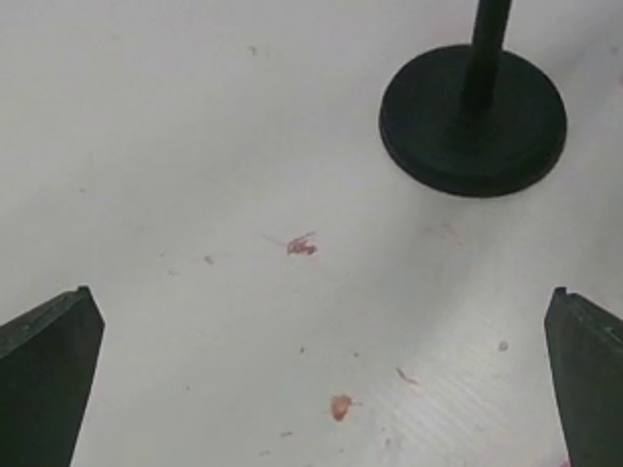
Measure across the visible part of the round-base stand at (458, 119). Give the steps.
Physical size ≈ 10.6 cm
Edge pixels: (383, 106), (564, 139)
Size in the image = sqrt((564 - 383)^2 + (139 - 106)^2) = 184 px
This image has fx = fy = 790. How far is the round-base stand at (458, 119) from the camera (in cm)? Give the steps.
Distance from the camera = focal length * physical size / size in the image = 790 * 10.6 / 184 = 45.5 cm
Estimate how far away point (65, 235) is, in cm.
42.8
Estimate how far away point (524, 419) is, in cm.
37.2
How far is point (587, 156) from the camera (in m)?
0.461
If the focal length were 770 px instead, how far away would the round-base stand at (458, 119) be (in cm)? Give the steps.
Distance from the camera = focal length * physical size / size in the image = 770 * 10.6 / 184 = 44.4 cm
